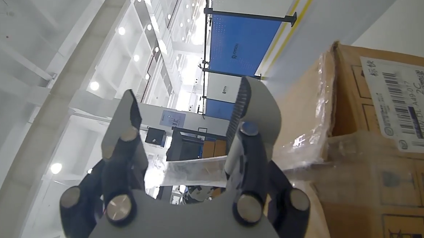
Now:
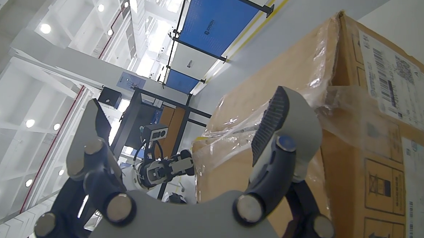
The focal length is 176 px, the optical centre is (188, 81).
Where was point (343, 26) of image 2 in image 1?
[340, 58]
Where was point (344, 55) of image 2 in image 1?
[346, 92]
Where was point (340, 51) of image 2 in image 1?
[341, 88]
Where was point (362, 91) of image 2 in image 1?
[372, 134]
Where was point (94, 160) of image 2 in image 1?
on the gripper
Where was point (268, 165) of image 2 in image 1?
on the gripper
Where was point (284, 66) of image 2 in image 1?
[298, 101]
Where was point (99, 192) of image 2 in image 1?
on the gripper
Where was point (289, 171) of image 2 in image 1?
on the gripper
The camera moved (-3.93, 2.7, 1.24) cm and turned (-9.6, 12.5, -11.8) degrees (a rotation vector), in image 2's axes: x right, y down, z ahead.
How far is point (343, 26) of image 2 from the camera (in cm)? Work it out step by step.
Match in image 1: (340, 58)
Lens distortion: too large to triangulate
Depth ≈ 13.9 cm
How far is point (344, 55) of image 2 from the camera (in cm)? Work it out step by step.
Match in image 1: (346, 92)
Lens distortion: too large to triangulate
Depth ≈ 12.8 cm
